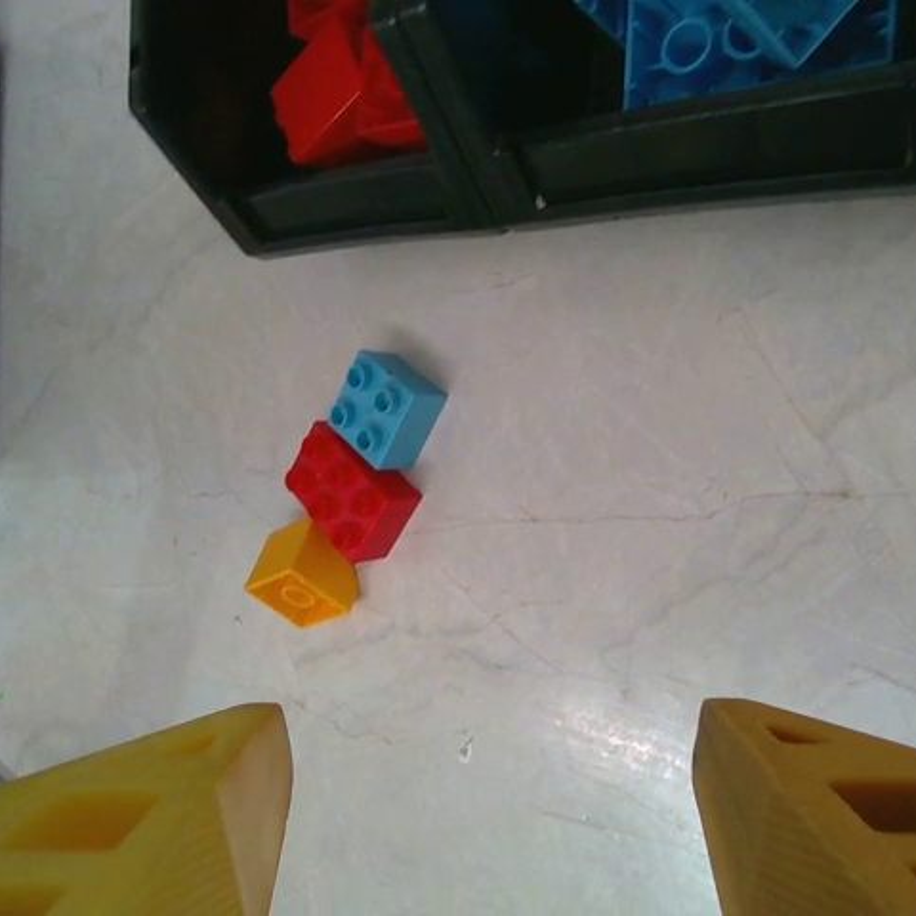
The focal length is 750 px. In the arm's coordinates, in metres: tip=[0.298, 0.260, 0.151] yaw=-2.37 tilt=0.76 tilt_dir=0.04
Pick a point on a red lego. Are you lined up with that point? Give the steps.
Red lego: pixel (361, 506)
Going straight down, the gripper lands at: (781, 594)
Gap right in the image: about -0.140 m
Gap up in the image: about 0.024 m
Image right, in the arm's axes = (cos(yaw), sin(yaw)) = (cos(-2.37), sin(-2.37)) = (-0.717, -0.697)
Image up, in the arm's axes = (-sin(yaw), cos(yaw)) = (0.697, -0.717)
Move = gap right * image right + gap up * image up = -0.140 * (-0.717, -0.697) + 0.024 * (0.697, -0.717) = (0.117, 0.080) m
New position = tip + move = (0.298, 0.260) + (0.117, 0.080) = (0.415, 0.340) m
Length of the move = sqrt(0.117^2 + 0.080^2) = 0.142 m
Lined up (within 0.02 m)? 0.142 >= 0.02, so no
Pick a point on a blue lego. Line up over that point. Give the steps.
Blue lego: pixel (386, 409)
Going straight down, the gripper lands at: (781, 594)
Gap right in the image: about -0.123 m
Gap up in the image: about 0.057 m
Image right, in the arm's axes = (cos(yaw), sin(yaw)) = (cos(-2.37), sin(-2.37)) = (-0.717, -0.697)
Image up, in the arm's axes = (-sin(yaw), cos(yaw)) = (0.697, -0.717)
Move = gap right * image right + gap up * image up = -0.123 * (-0.717, -0.697) + 0.057 * (0.697, -0.717) = (0.128, 0.045) m
New position = tip + move = (0.298, 0.260) + (0.128, 0.045) = (0.426, 0.305) m
Length of the move = sqrt(0.128^2 + 0.045^2) = 0.136 m
Lined up to begin with (within 0.02 m)? 0.136 >= 0.02, so no
